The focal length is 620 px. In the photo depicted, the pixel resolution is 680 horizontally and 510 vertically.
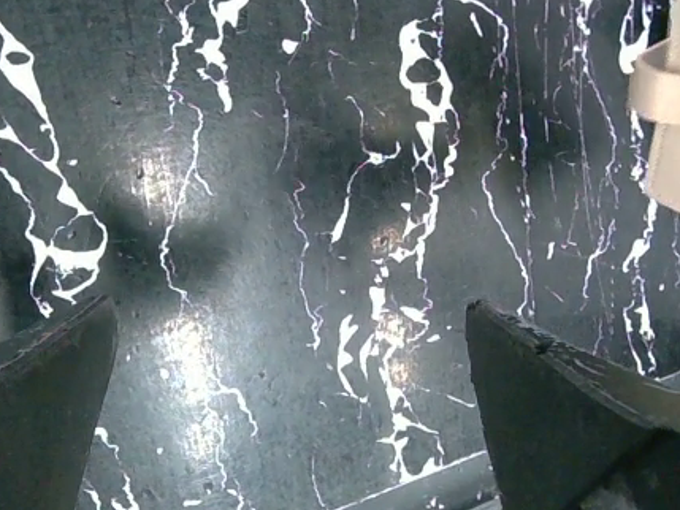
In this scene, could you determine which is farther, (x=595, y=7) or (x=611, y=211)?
(x=611, y=211)

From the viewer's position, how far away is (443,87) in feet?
0.881

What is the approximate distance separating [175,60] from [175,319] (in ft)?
0.309

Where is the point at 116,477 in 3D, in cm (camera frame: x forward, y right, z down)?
(22.5, -8.2, 8.2)

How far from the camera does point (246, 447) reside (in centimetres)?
24.7

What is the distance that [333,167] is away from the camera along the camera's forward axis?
0.817ft

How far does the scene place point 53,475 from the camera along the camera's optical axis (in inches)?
4.29

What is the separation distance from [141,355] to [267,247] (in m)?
0.062

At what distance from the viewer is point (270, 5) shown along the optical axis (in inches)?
8.99

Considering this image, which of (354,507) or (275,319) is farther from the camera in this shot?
(354,507)

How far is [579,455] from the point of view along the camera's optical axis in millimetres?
94

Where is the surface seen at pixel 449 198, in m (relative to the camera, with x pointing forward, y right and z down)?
(0.277, 0.048, -0.025)

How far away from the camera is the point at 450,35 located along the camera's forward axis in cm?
26.7

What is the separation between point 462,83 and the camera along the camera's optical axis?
27.3 cm

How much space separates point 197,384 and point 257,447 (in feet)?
0.126

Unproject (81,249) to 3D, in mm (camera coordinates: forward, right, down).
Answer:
(208, -90, -2)

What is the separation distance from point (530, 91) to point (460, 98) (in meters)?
0.041

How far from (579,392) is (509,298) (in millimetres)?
213

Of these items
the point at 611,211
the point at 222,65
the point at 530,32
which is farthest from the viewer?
the point at 611,211

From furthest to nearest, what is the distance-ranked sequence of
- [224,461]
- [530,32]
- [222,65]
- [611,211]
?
[611,211] > [530,32] > [224,461] > [222,65]

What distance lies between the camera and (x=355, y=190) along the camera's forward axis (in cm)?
25.5

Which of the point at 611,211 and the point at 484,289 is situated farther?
the point at 611,211

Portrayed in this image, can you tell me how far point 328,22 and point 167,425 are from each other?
0.549ft
